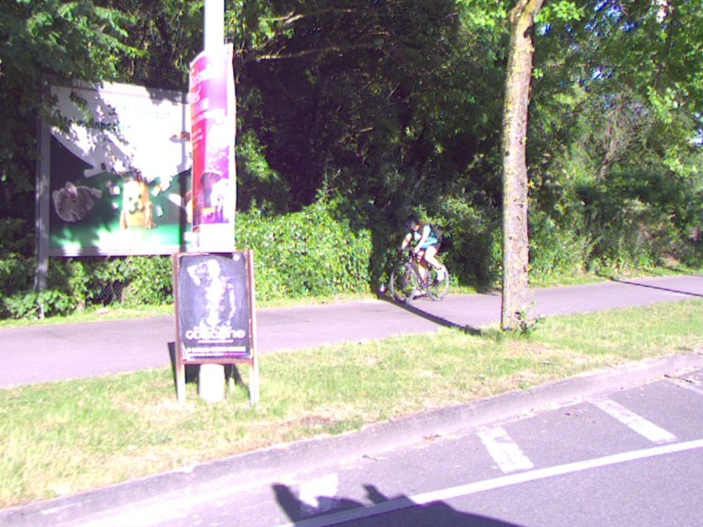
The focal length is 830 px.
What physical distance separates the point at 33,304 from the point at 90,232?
171 cm

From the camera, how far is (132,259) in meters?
14.3

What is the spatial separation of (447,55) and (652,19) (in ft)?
16.7

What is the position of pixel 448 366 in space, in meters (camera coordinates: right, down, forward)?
(0.91, 0.97, 8.57)

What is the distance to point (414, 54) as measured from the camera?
1836 cm

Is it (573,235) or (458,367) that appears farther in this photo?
(573,235)

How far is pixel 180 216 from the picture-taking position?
48.6ft

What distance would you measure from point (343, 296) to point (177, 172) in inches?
146

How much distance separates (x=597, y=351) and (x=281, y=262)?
7308mm

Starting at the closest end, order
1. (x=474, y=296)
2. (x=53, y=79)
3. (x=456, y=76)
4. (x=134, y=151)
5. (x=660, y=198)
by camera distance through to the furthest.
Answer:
(x=53, y=79) < (x=134, y=151) < (x=474, y=296) < (x=456, y=76) < (x=660, y=198)

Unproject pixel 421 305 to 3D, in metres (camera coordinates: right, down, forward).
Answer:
(1.13, 0.67, 14.68)

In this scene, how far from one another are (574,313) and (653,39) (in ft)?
15.3

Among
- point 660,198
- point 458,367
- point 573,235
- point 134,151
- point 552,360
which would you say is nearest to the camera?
point 458,367

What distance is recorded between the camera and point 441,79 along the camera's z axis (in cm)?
1851

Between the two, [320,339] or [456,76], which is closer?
[320,339]

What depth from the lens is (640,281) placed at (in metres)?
22.0

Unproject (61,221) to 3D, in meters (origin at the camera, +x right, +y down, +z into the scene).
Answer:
(-4.67, -0.64, 12.93)

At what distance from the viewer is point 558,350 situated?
993 centimetres

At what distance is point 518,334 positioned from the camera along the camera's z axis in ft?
34.2

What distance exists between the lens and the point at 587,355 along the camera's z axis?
9.75m

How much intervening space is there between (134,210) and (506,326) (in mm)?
6712

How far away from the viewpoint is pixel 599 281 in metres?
21.7

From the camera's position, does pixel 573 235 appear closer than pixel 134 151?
No
